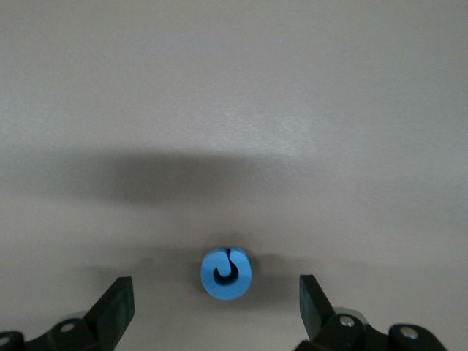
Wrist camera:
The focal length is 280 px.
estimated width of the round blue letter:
31 millimeters.
